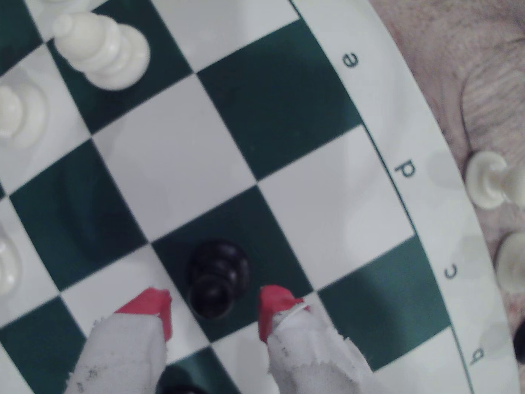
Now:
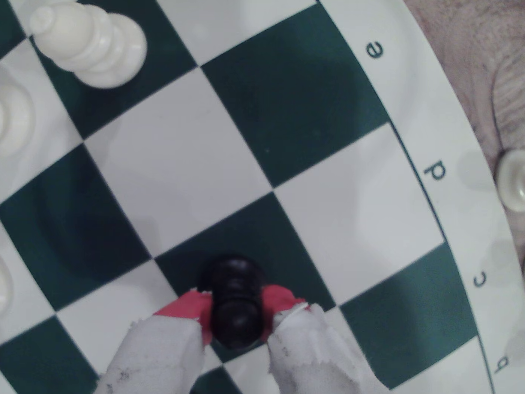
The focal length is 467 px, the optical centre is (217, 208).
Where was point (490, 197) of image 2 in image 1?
[459, 195]
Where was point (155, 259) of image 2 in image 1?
[151, 243]
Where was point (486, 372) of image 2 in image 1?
[462, 363]
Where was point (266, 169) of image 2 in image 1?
[251, 164]
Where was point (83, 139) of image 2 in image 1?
[91, 135]
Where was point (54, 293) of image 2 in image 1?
[60, 274]
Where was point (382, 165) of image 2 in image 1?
[355, 163]
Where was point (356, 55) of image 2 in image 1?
[333, 65]
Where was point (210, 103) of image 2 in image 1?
[203, 106]
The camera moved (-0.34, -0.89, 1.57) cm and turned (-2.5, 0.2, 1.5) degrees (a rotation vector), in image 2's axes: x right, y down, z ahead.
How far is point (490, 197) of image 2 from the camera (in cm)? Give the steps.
In image 1: (459, 195)
Lens distortion: too large to triangulate
Depth ≈ 11.4 cm
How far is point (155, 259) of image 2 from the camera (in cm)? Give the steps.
In image 1: (151, 243)
Lens distortion: small
Without the rotation = (151, 243) rotated by (2.5, -0.2, -1.5) degrees = (150, 224)
Shift in y = 224 − 259 = -35 px
Pixels from centre = 224 − 208 = 16 px
Depth = (focal length × move down − pixels from centre × move ahead) / shift = (467 × (-0.89) − 16 × 1.57) / (-35) = (-415.63 − 25.12) / (-35) = -440.75 / (-35) = 12.6 cm
